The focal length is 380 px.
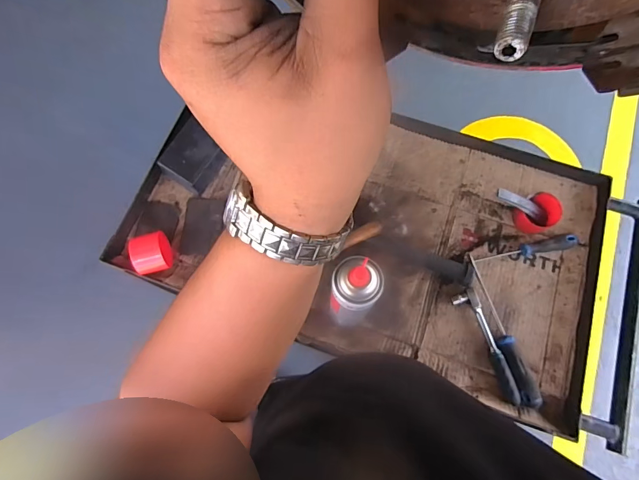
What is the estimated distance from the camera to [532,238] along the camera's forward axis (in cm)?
68.8

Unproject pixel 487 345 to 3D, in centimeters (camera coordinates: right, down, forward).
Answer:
(27.8, 17.4, 63.0)

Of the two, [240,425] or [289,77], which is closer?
[289,77]

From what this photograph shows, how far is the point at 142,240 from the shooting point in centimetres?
65.5

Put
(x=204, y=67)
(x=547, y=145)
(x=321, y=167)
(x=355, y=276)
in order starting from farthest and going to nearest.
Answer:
1. (x=547, y=145)
2. (x=355, y=276)
3. (x=321, y=167)
4. (x=204, y=67)

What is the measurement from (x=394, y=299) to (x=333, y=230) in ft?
1.674

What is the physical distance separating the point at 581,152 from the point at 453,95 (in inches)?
23.99

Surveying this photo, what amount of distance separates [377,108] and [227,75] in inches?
2.03

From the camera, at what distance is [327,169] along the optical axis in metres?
0.141

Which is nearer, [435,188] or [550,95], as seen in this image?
[435,188]

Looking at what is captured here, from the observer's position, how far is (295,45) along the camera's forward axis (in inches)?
4.73

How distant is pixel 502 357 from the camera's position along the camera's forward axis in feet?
2.011

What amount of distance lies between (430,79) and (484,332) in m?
1.477

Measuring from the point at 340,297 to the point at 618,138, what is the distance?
1.759 m

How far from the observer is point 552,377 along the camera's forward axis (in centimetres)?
61.6

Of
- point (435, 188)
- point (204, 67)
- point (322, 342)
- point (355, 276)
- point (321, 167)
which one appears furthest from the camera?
point (435, 188)

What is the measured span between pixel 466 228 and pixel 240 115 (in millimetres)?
650

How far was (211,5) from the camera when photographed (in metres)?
0.109

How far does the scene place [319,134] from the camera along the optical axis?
129 mm

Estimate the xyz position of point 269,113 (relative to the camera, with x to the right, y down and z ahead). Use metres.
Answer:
(-0.016, -0.041, 0.123)

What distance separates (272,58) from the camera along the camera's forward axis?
4.66 inches

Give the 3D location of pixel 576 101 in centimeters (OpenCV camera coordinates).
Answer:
(112.1, -60.4, 165.9)

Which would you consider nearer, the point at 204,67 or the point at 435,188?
the point at 204,67
